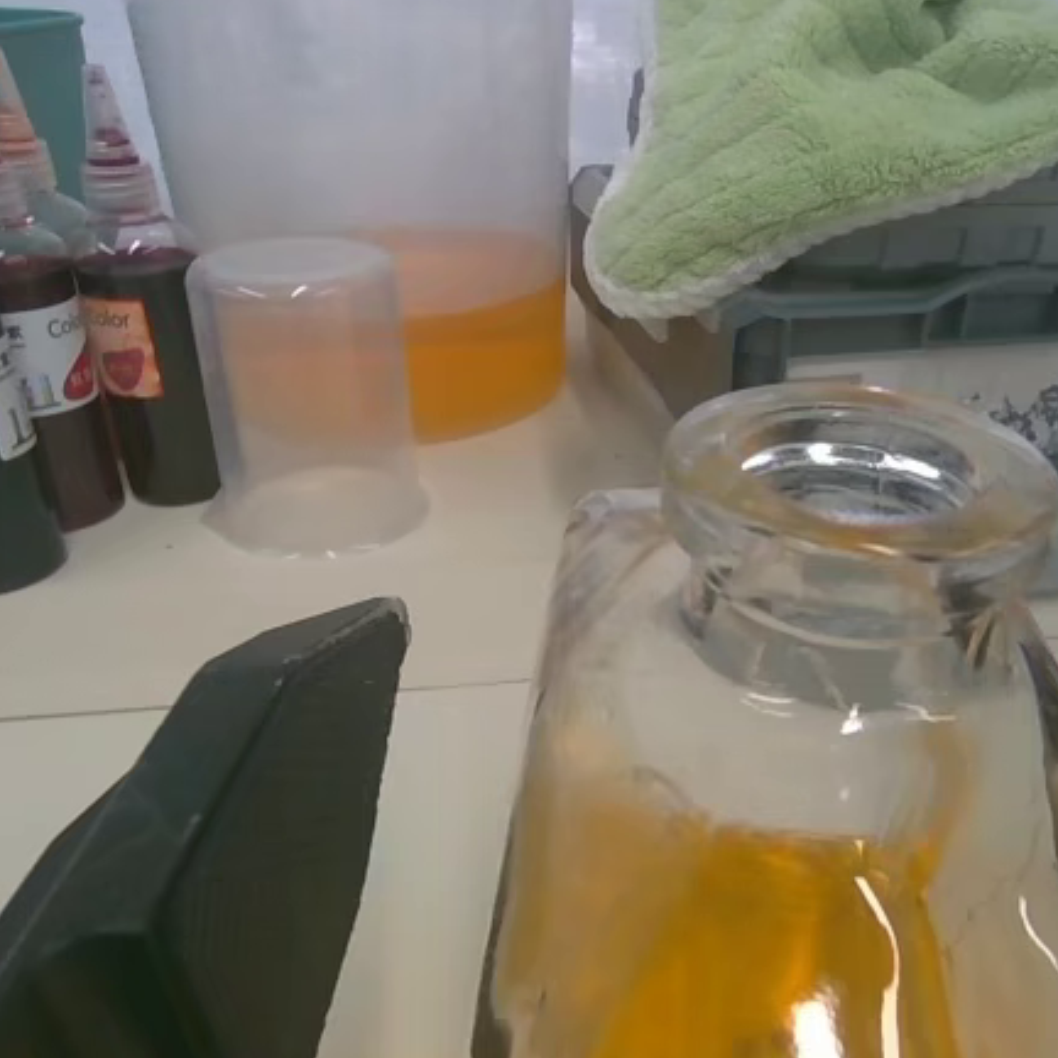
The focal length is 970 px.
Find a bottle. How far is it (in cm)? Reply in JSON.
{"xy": [140, 253], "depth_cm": 29.7}
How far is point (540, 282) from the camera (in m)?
0.384
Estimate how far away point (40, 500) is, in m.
0.288
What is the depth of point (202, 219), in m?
0.341
